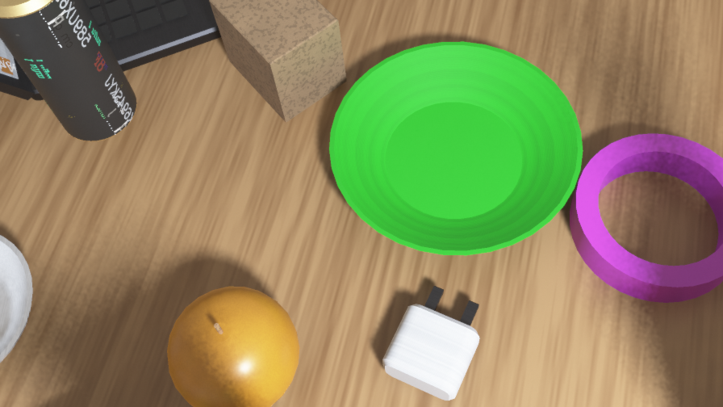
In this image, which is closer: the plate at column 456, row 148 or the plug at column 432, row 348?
The plug, by the look of it.
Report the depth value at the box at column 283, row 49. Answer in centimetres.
Roughly 49.8 centimetres from the viewpoint.
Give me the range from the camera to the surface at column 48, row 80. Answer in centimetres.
It's 48.8 centimetres away.
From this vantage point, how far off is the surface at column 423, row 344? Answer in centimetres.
That's 44.5 centimetres.
